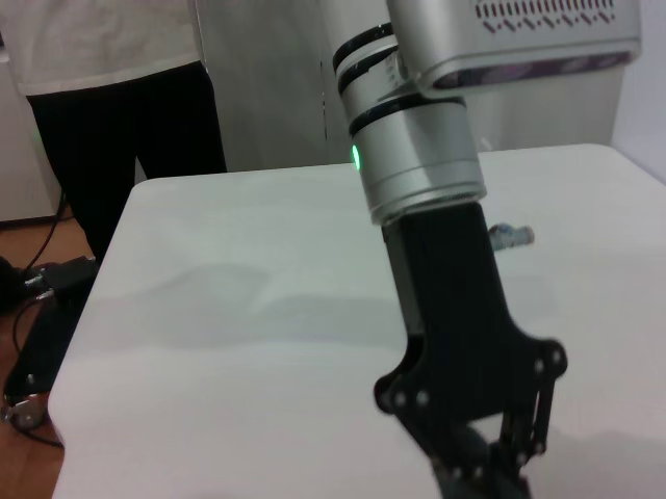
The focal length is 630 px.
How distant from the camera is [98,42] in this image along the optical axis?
104.7 centimetres

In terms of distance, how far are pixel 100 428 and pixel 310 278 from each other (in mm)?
211

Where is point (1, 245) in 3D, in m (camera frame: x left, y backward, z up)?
(0.990, -1.862, 0.016)

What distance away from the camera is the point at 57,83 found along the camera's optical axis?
3.444 ft

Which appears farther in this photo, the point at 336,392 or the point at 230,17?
the point at 230,17

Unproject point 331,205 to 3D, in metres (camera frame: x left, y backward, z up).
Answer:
(0.009, -0.663, 0.049)

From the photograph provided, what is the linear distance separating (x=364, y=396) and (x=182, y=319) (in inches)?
6.59

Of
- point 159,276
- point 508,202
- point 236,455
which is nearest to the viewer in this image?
point 236,455

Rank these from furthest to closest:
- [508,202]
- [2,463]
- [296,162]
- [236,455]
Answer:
[296,162]
[2,463]
[508,202]
[236,455]

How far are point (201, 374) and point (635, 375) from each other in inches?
11.73

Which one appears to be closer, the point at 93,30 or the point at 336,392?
the point at 336,392

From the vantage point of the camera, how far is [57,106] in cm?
109.6

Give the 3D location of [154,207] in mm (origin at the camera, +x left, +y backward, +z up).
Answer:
(196, -670, 47)

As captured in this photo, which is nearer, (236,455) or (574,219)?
(236,455)

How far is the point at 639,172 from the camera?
0.711m

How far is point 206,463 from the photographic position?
37.6 cm

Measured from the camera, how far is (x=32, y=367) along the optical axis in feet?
4.275

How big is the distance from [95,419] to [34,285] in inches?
50.78

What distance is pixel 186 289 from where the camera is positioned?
0.536 metres

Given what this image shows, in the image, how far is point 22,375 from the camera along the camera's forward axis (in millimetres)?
1282

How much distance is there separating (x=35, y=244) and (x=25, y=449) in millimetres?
846

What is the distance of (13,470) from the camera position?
1.140 metres

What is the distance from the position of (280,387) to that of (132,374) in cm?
10.6
